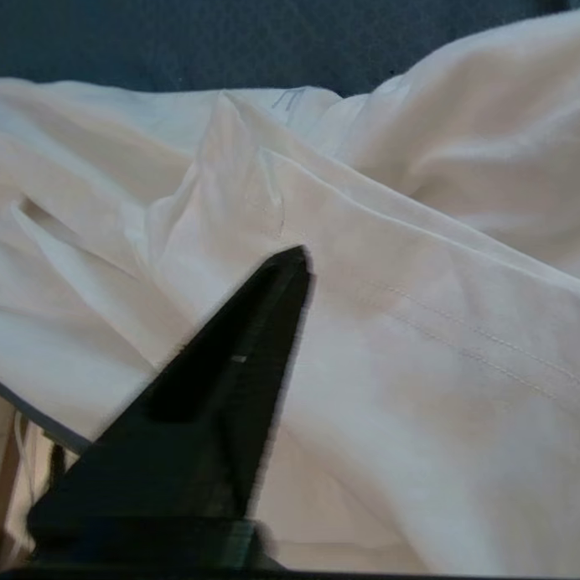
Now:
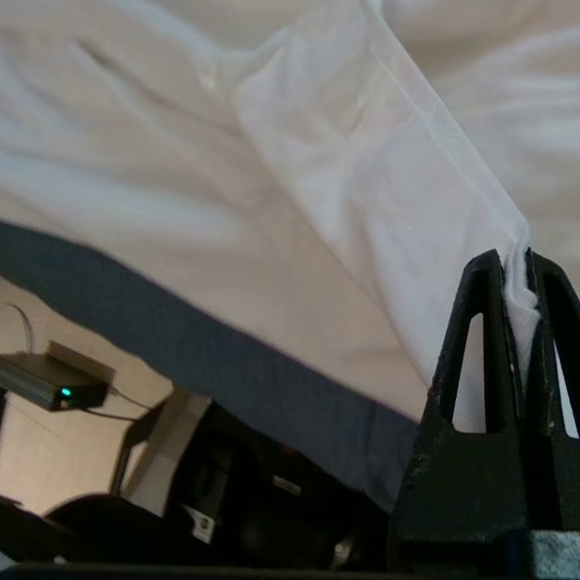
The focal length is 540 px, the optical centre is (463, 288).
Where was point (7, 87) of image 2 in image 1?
out of view
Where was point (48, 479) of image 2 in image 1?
hidden
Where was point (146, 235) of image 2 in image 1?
[79, 404]
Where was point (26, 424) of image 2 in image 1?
hidden
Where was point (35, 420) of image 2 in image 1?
hidden
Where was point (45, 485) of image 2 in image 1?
hidden
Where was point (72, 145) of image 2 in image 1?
[25, 298]
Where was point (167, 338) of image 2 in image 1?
hidden
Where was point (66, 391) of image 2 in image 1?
hidden
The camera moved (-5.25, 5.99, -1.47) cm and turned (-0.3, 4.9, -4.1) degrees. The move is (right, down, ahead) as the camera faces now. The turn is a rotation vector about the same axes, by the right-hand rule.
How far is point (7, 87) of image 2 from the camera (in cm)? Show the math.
Match in image 1: out of view, so can't triangulate
Estimated depth ≈ 29.1 cm
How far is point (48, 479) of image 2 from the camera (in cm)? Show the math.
Match in image 1: hidden, so can't triangulate
Estimated depth ≈ 112.0 cm
